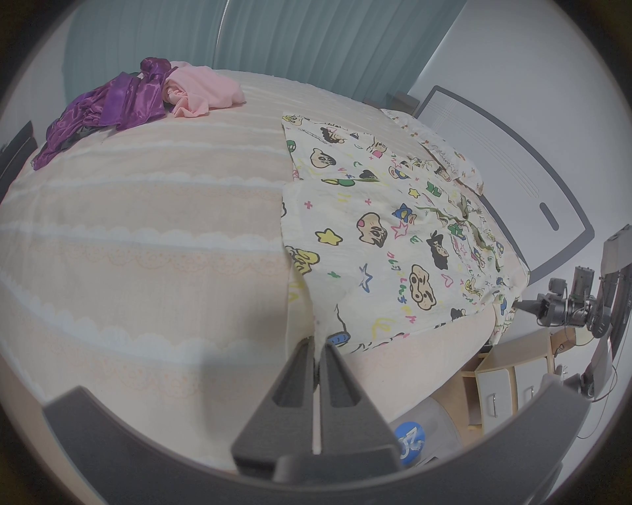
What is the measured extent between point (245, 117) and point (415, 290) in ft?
1.26

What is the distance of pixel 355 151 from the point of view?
0.919 ft

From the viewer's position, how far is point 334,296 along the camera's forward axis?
0.354 feet

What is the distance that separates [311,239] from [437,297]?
0.468 feet

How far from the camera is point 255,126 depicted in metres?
0.24

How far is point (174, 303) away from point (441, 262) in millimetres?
278

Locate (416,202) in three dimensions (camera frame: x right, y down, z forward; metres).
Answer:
(0.174, -0.086, 0.259)

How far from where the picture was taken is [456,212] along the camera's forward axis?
12.57 inches

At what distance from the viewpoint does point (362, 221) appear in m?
0.16

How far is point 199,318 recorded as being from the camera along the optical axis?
8.7 cm

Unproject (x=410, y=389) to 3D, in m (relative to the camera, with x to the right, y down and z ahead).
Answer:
(0.080, 0.115, 0.106)

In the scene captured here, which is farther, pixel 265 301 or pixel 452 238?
pixel 452 238

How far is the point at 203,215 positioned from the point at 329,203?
0.11m

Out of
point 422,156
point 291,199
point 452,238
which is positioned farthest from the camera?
point 422,156

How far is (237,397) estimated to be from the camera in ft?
0.24

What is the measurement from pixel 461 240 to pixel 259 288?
1.155 feet

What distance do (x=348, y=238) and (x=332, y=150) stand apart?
0.575 ft

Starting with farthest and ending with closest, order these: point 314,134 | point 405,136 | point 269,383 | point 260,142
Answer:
point 405,136
point 314,134
point 260,142
point 269,383

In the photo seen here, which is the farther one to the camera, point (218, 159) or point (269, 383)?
point (218, 159)

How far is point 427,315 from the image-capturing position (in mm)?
132

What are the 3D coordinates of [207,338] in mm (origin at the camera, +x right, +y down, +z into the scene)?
(-63, 50, 84)

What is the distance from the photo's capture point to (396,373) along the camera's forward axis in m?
0.11

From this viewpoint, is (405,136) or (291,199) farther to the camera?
(405,136)
